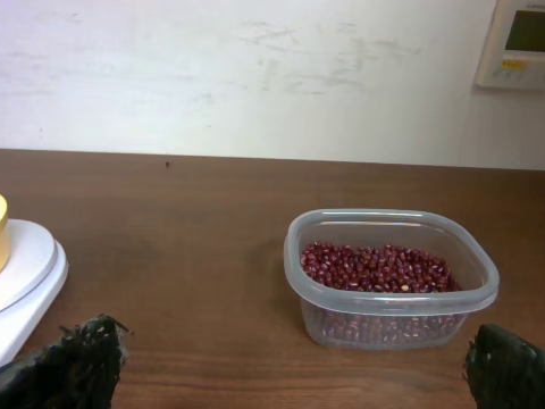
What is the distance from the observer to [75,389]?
81 mm

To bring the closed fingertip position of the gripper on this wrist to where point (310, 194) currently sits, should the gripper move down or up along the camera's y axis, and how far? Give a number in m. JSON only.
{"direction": "up", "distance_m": 0.048}

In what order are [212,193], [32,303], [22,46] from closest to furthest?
[32,303]
[212,193]
[22,46]

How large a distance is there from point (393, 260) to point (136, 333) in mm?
225

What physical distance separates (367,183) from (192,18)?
1.140 feet

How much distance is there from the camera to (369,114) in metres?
0.59

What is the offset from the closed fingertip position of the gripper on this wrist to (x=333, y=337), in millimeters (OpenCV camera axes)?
(41, 70, 191)

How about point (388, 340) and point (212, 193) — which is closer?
point (388, 340)

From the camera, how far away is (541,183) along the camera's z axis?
0.58 m

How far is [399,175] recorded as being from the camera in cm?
58.9

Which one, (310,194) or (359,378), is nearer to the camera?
(359,378)

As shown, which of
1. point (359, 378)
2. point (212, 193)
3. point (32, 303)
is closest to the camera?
point (359, 378)

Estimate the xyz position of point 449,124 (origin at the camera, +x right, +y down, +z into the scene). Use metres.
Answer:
(0.295, -0.134, 0.594)

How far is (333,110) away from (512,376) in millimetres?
548

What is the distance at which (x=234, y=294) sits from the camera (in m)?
0.35

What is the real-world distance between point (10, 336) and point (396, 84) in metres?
0.56

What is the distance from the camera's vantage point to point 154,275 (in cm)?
36.8

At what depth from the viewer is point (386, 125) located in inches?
23.49

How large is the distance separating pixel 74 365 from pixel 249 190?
452 mm

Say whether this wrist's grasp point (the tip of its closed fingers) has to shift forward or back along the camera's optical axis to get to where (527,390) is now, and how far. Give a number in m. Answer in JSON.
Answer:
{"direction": "back", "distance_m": 0.025}

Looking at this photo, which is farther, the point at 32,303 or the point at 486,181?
the point at 486,181

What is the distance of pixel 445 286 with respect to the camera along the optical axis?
30.0 centimetres

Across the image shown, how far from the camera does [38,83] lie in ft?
1.88

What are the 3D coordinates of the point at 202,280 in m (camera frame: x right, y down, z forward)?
(-0.067, 0.073, 0.364)

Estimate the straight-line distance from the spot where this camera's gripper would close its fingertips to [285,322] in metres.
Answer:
0.23

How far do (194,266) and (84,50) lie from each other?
15.11 inches

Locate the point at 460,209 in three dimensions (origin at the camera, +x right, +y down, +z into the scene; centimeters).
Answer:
(26.4, 0.7, 49.8)
